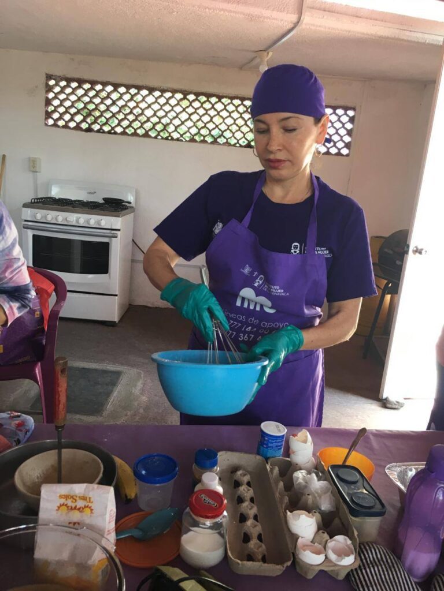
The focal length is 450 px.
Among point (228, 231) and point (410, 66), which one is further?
point (410, 66)

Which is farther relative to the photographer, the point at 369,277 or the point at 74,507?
the point at 369,277

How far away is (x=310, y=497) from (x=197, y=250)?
31.0 inches

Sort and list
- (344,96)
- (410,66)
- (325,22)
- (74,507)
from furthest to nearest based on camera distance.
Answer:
1. (344,96)
2. (410,66)
3. (325,22)
4. (74,507)

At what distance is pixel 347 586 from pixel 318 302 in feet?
2.36

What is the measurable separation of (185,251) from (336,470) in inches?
29.3

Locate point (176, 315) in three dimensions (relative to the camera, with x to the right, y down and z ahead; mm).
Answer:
(-437, 192, 4355)

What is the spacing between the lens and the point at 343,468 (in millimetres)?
889

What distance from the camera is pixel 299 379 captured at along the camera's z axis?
130 centimetres

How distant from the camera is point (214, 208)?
1.31 metres

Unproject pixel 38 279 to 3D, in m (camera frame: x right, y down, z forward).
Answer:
(-0.84, -0.07, 2.06)

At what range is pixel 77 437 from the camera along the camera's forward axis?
1019mm

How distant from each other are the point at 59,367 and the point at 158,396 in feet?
7.35

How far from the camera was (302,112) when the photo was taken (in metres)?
1.10

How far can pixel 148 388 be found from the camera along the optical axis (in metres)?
2.92

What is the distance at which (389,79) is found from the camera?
3945mm

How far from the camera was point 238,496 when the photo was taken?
0.86 m

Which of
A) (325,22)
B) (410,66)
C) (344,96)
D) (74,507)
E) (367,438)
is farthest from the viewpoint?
(344,96)

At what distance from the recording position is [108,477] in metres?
0.81

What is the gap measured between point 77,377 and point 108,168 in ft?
6.90

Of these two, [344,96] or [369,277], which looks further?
[344,96]

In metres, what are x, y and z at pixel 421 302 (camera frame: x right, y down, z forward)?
(1.27, 0.05, 2.88)

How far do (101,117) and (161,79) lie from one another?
2.06 ft
